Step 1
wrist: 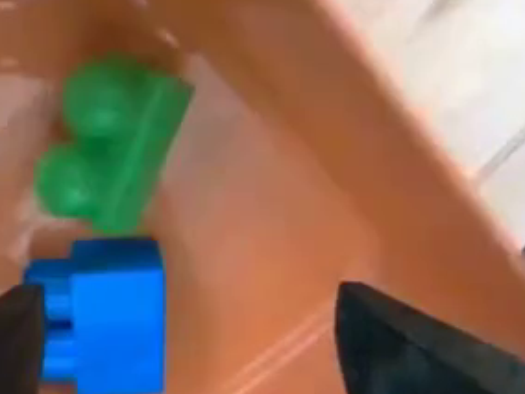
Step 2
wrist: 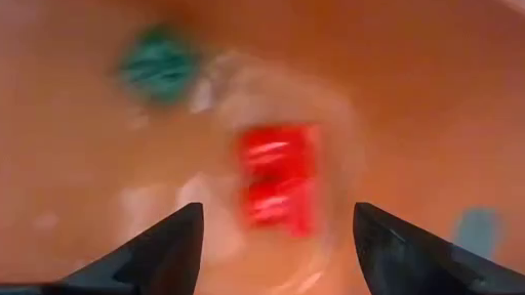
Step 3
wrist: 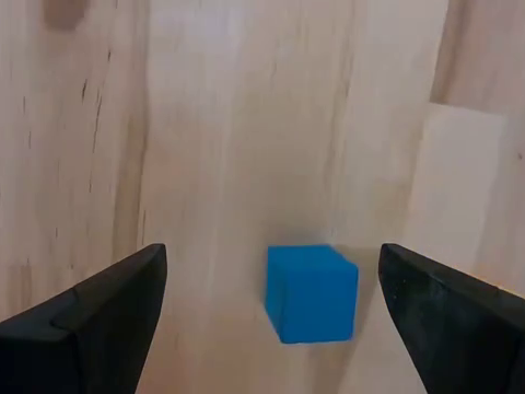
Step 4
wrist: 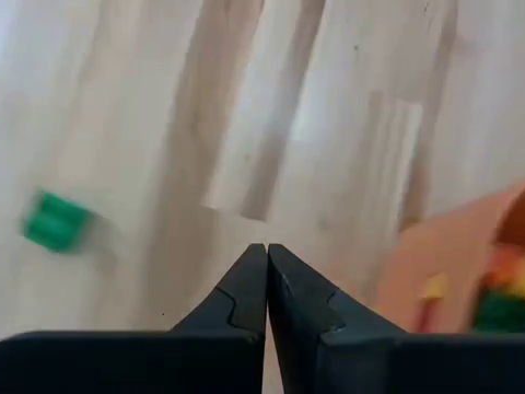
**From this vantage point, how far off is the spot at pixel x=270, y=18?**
around 26.5 centimeters

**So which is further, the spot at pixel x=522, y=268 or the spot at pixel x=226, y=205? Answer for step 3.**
the spot at pixel x=522, y=268

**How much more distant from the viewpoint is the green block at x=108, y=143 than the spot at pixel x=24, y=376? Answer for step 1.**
around 13.9 centimeters

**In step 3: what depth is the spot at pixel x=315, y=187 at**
around 15.9 centimeters

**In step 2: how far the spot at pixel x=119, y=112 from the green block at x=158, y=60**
around 3.6 centimeters

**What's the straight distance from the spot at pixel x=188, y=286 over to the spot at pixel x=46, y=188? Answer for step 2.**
around 13.6 centimeters

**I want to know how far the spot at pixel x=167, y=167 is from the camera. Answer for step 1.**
around 26.1 centimeters

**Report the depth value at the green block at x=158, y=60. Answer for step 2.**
around 18.4 centimeters

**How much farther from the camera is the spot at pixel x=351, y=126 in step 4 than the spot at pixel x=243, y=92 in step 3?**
11.6 centimeters

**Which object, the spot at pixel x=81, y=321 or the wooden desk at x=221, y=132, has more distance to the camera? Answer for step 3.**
the wooden desk at x=221, y=132

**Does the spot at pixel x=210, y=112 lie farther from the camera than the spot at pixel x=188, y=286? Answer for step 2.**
yes

